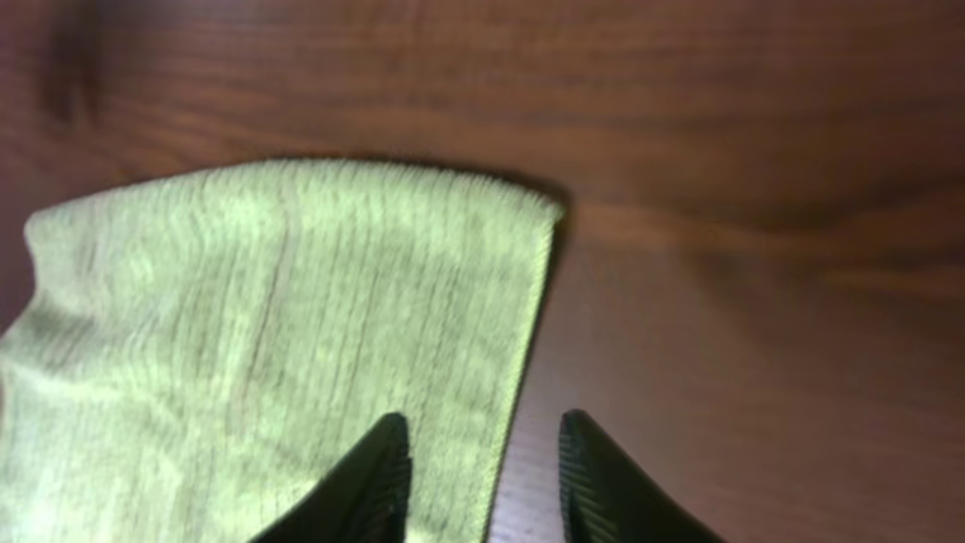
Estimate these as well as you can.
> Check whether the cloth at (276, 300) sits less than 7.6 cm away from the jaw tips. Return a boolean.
false
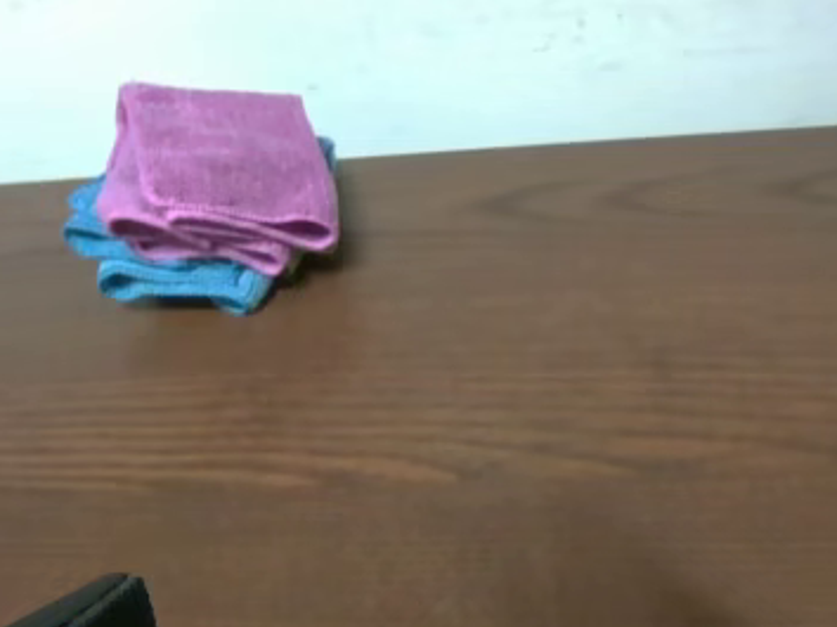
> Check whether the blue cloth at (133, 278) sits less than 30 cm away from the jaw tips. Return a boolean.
false
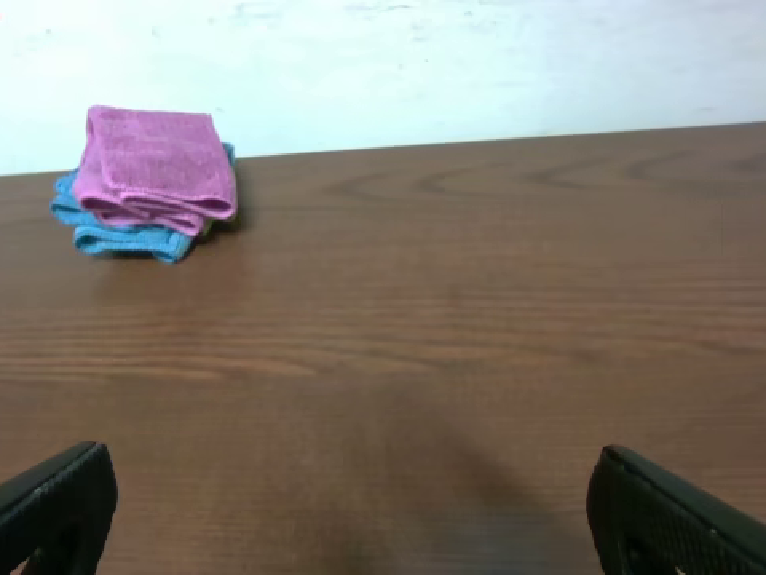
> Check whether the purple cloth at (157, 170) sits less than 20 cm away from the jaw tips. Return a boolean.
false
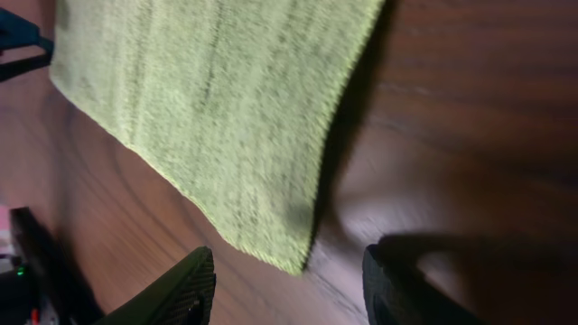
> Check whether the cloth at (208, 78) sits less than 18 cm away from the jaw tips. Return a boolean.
true
